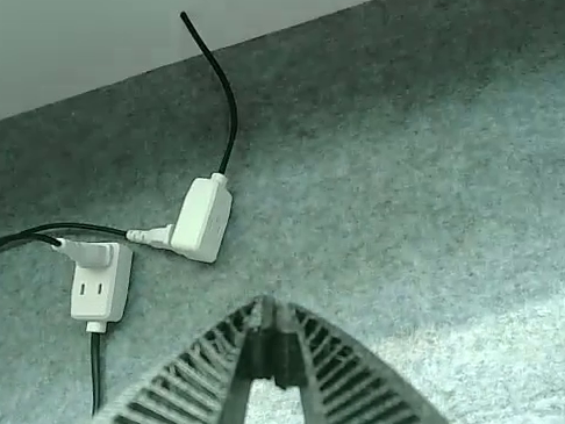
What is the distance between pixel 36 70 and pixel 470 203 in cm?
32.5

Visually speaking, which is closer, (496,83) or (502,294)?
(502,294)

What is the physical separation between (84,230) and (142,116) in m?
0.096

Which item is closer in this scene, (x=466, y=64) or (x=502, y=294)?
(x=502, y=294)

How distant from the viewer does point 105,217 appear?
14.96 inches

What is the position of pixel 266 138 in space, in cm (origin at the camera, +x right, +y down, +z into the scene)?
(-1.1, -5.2, 37.5)

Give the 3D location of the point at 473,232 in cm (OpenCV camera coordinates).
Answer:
(11.8, 1.3, 31.8)

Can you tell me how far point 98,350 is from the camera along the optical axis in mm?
339

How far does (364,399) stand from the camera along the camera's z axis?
9.4 cm

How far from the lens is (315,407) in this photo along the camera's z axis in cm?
9.4

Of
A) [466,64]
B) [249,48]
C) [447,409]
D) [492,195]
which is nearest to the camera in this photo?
[447,409]

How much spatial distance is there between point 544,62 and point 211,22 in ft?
0.781

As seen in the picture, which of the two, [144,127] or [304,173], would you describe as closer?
[304,173]

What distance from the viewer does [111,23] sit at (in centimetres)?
37.7

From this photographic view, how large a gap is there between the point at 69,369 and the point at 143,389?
0.274 meters

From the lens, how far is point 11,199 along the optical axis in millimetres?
406

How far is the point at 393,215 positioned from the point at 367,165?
40 millimetres

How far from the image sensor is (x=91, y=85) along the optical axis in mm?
425

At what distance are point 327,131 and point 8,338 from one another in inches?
9.98

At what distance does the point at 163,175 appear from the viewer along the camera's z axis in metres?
0.383

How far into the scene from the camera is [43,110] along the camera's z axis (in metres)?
0.432

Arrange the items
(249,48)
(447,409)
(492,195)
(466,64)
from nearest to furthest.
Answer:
(447,409) < (492,195) < (466,64) < (249,48)

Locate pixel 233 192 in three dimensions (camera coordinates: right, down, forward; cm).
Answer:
(-3.4, -1.4, 36.4)
